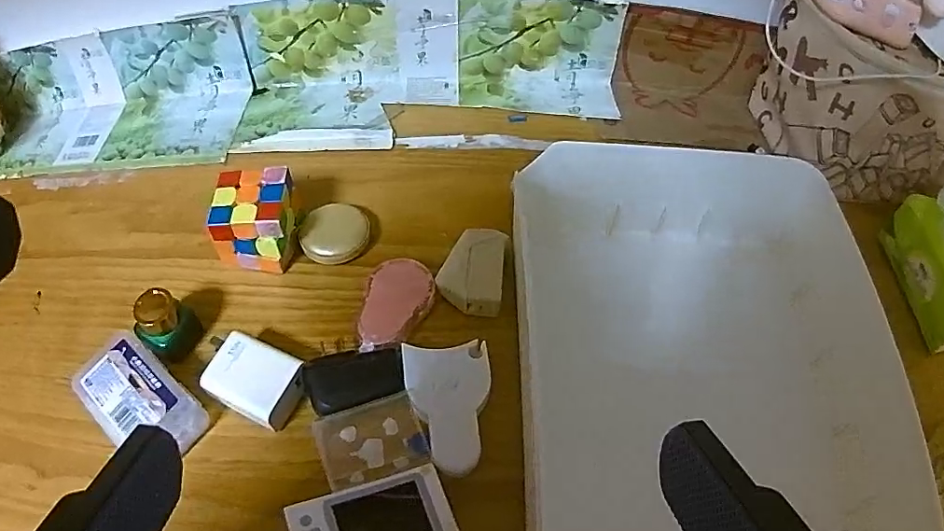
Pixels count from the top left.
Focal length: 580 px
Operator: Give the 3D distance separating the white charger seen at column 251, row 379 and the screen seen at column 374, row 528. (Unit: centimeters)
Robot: Approximately 11.6 cm.
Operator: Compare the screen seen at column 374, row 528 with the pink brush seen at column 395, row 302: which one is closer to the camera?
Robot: The screen is closest.
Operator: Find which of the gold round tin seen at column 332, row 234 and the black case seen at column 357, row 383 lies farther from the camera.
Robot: The gold round tin is more distant.
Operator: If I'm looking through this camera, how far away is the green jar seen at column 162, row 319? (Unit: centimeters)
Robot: 35.5 cm from the camera.
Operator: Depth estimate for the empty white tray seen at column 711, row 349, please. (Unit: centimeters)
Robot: About 35.7 cm.
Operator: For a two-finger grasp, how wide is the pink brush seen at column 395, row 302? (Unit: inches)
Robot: Approximately 1.7 in.
